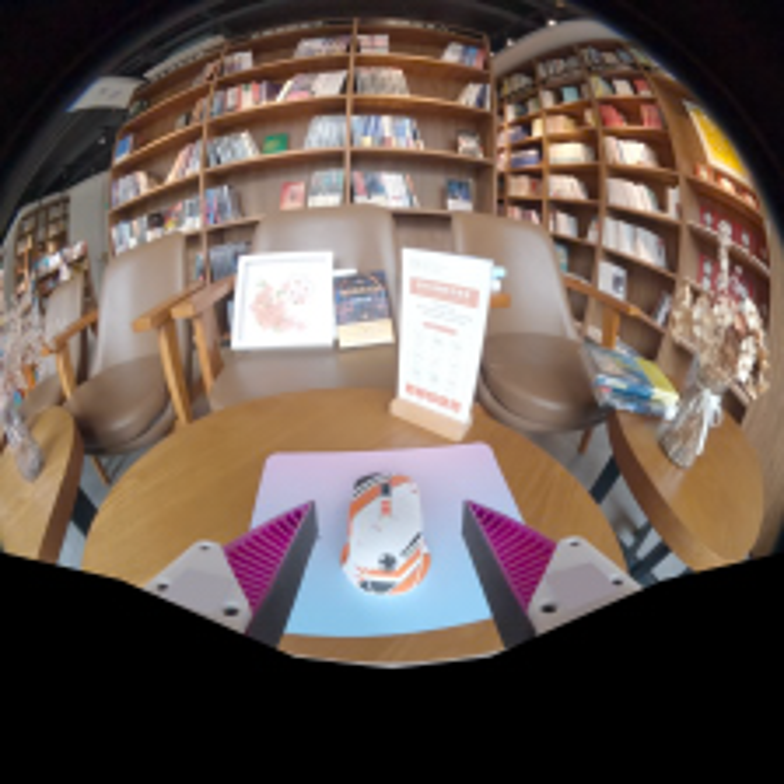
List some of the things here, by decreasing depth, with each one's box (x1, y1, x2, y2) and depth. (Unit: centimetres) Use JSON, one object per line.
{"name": "brown leather chair", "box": [172, 206, 399, 410], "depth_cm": 84.2}
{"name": "dark blue book", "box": [332, 270, 396, 346], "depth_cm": 81.6}
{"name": "white framed picture", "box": [231, 252, 336, 350], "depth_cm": 79.0}
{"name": "brown leather chair", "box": [452, 214, 606, 430], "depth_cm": 71.7}
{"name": "stack of magazines", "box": [584, 343, 679, 420], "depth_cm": 41.9}
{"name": "pastel mouse pad", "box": [252, 444, 522, 637], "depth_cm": 31.2}
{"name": "white sign with stand", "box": [392, 248, 494, 441], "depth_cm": 30.3}

